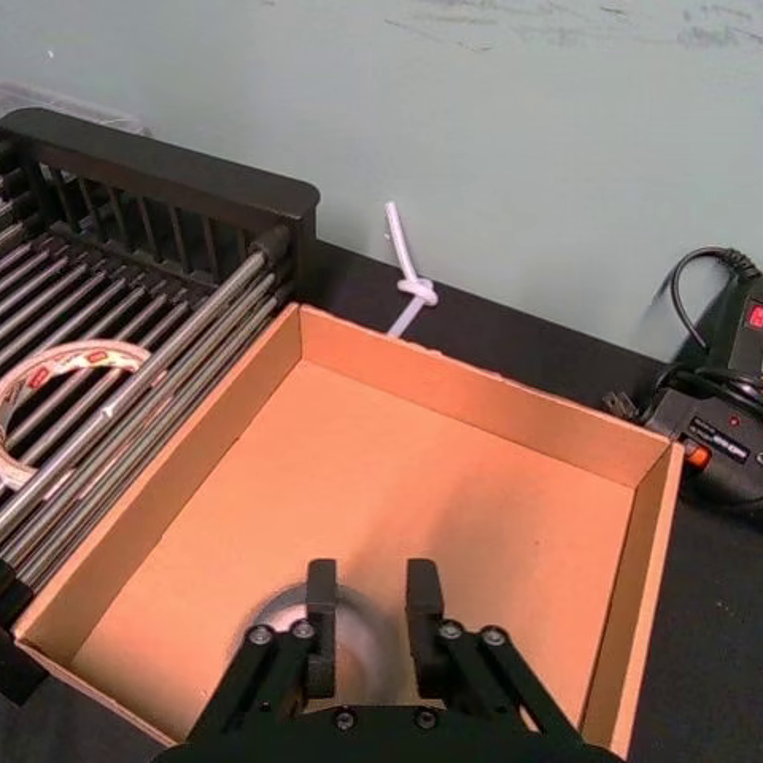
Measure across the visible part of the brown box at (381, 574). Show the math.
True size ≈ 19.9 cm
Edges: (133, 486), (642, 667)
Size in pixels = √((642 - 133)² + (667 - 486)²) = 540 px
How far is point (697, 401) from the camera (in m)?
0.280
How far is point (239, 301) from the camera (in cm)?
29.6
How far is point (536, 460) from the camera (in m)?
0.311
